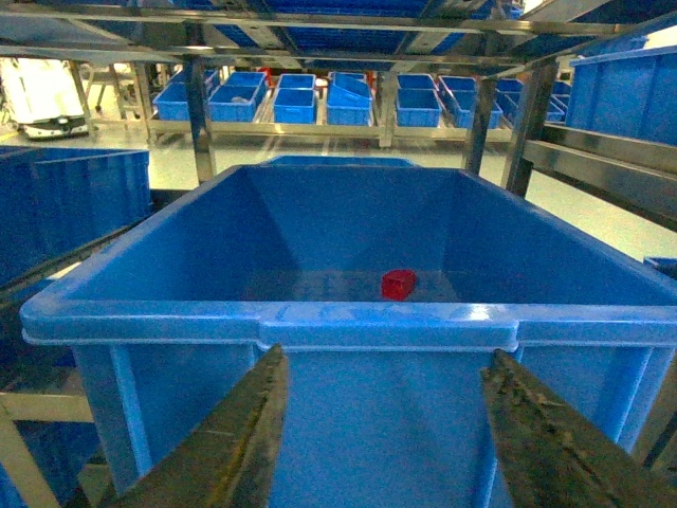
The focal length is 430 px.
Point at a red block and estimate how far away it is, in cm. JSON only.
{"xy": [398, 283], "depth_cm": 58.7}
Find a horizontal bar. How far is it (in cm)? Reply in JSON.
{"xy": [645, 191], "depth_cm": 58.8}
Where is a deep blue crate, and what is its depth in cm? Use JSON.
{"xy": [386, 429], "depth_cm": 22.5}
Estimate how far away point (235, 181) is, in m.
0.581
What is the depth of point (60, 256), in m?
0.726
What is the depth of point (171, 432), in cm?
22.5
